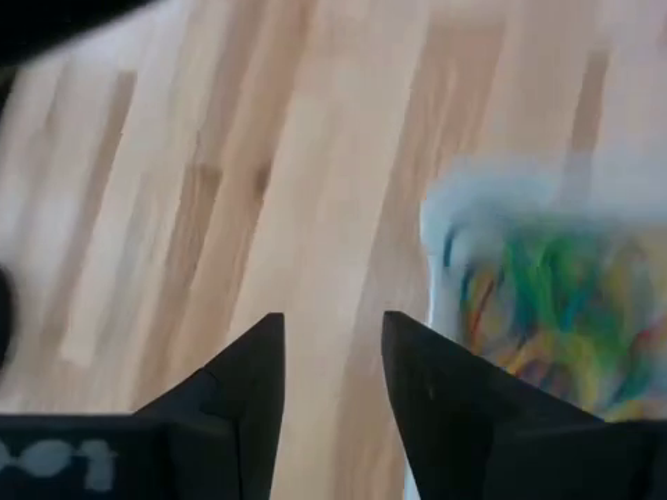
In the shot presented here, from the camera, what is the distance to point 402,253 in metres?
0.262

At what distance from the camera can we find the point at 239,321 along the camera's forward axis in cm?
30.6

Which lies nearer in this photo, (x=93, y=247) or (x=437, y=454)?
(x=437, y=454)

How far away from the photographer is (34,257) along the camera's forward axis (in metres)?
0.435

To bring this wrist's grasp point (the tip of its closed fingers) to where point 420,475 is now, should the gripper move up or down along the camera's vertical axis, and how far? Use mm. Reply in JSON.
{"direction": "down", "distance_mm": 22}

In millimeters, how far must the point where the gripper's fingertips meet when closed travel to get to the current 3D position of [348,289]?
164

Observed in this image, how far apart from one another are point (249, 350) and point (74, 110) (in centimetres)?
46.9

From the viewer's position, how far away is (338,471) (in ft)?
0.844

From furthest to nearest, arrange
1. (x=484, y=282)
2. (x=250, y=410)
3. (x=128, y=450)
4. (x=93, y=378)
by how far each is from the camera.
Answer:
(x=93, y=378) > (x=484, y=282) > (x=250, y=410) > (x=128, y=450)

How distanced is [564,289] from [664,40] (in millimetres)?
124

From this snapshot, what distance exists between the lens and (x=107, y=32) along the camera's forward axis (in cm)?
43.5

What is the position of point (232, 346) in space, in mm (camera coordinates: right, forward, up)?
(-19, 84, -18)

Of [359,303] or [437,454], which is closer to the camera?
[437,454]

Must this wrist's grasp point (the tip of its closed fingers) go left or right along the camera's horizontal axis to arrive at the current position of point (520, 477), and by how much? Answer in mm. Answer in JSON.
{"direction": "right", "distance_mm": 22}

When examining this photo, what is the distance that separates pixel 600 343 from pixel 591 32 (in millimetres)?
154

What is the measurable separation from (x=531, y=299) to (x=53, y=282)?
411 mm

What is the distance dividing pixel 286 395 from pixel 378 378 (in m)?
0.063

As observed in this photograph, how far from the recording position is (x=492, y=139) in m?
0.249

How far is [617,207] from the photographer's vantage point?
219 mm

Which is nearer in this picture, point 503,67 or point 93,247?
point 503,67

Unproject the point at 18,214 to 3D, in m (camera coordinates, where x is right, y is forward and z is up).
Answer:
(-0.343, 0.462, 0.039)

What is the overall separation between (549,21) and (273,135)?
17.7 centimetres

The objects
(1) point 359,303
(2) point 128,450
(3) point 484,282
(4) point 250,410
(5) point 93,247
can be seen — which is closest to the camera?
(2) point 128,450

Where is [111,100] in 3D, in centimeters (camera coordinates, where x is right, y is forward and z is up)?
(-21.2, 41.4, 14.3)

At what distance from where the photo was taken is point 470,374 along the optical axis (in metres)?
0.075

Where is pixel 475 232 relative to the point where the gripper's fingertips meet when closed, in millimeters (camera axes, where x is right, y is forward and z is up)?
(73, 133, 29)

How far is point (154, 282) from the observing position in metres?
0.349
